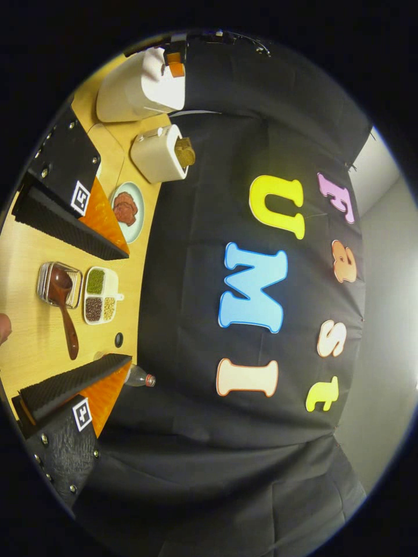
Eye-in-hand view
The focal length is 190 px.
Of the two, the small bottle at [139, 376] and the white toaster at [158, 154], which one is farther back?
The white toaster.

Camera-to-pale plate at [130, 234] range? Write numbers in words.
Fifty-seven centimetres.

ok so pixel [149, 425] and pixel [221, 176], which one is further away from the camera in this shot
Pixel [221, 176].

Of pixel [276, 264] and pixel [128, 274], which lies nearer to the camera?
Pixel [128, 274].

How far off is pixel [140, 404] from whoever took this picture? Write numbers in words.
Sixty-one centimetres.

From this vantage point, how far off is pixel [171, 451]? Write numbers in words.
Forty-five centimetres.

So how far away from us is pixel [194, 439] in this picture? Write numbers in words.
Fifty-five centimetres.

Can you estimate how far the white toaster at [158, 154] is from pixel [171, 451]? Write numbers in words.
One hundred four centimetres.

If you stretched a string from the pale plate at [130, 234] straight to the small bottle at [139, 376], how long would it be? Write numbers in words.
Forty-five centimetres.

